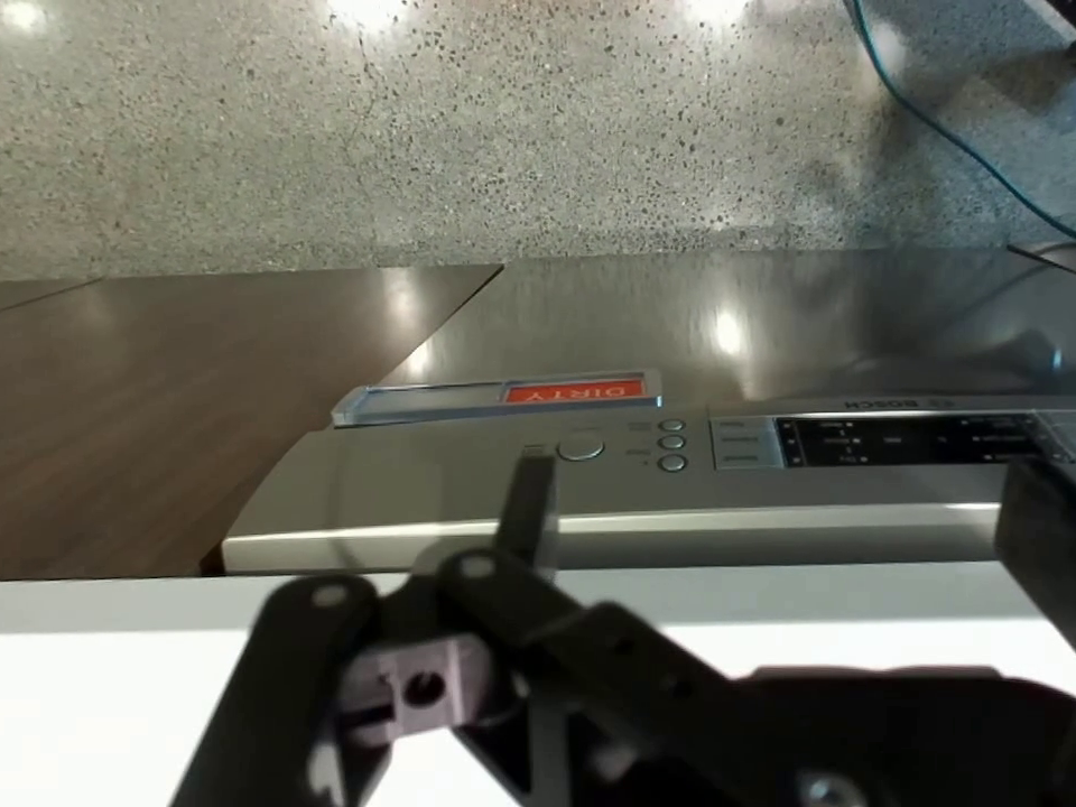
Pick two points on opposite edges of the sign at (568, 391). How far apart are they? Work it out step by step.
Physical size ≈ 7.8 cm
Opposite edges: (504, 396), (644, 387)
Size in the image = √((644 − 504)² + (396 − 387)²) = 140 px
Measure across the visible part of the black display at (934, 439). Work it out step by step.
Physical size ≈ 11.3 cm
Opposite edges: (780, 443), (1039, 437)
Size in the image = √((1039 − 780)² + (443 − 437)²) = 259 px
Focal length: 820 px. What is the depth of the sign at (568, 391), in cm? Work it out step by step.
Depth = focal length × physical size / size in the image = 820 × 7.8 / 140 = 45.7 cm
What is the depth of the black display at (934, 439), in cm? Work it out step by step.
Depth = focal length × physical size / size in the image = 820 × 11.3 / 259 = 35.8 cm
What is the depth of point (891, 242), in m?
1.071
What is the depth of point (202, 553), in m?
0.351
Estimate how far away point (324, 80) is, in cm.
104.1
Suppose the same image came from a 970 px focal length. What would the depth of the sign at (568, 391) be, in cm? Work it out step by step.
Depth = focal length × physical size / size in the image = 970 × 7.8 / 140 = 54.0 cm
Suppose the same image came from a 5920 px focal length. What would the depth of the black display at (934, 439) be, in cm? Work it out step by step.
Depth = focal length × physical size / size in the image = 5920 × 11.3 / 259 = 258.3 cm
